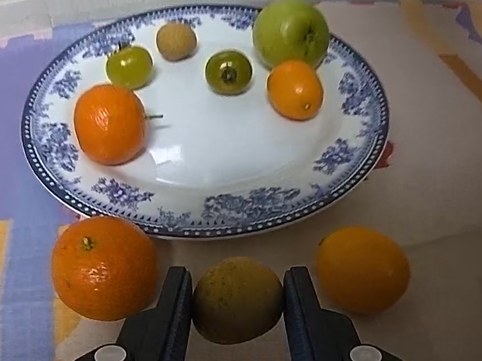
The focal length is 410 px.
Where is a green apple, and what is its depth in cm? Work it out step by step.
Pixel: (292, 27)
Edge pixels: (252, 32), (329, 31)
Span in the image = √((329 − 252)² + (32 − 31)²) = 77 px
True span ≈ 4.9 cm
Distance from the camera = focal length × true span ÷ span in the image = 410 × 4.9 ÷ 77 = 26.1 cm
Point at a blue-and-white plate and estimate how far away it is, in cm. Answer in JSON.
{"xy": [221, 167], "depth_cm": 20.8}
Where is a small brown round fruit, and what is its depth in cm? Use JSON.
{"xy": [176, 39], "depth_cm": 26.5}
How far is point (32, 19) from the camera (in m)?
0.291
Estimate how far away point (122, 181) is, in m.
0.193
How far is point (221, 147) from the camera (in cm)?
21.8
